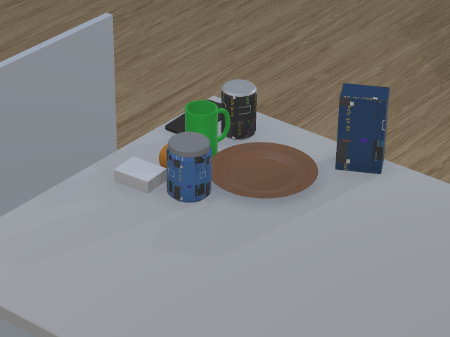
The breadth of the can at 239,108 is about 0.06m.
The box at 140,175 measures 0.09m across.
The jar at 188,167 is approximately 0.09m in width.
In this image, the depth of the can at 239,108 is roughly 2.92m.
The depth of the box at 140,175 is 2.78m.
